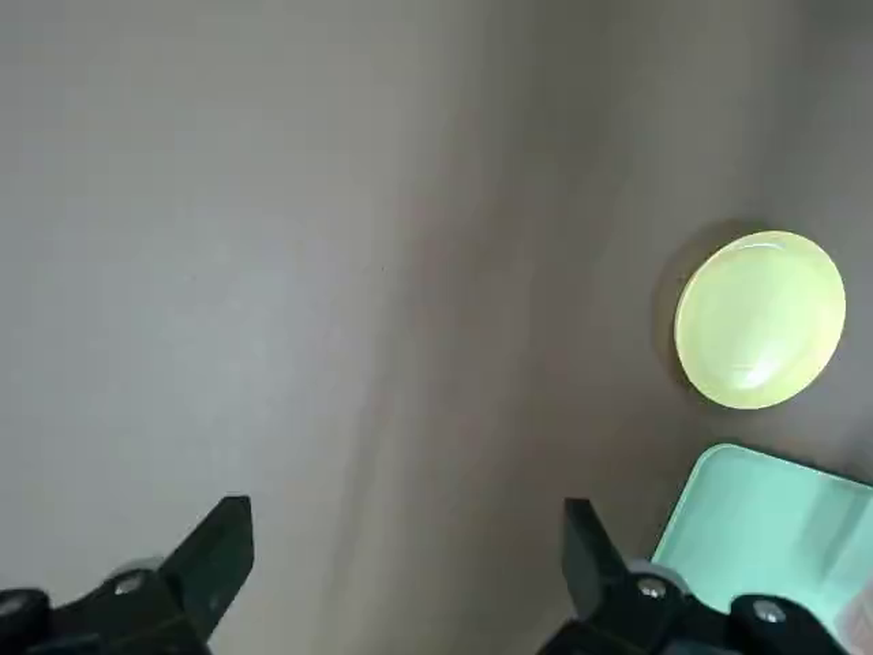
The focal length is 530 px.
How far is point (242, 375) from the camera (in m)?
0.510
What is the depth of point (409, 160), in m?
0.486
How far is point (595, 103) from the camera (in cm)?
49.4
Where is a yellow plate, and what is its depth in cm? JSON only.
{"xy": [761, 307], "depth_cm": 55.0}
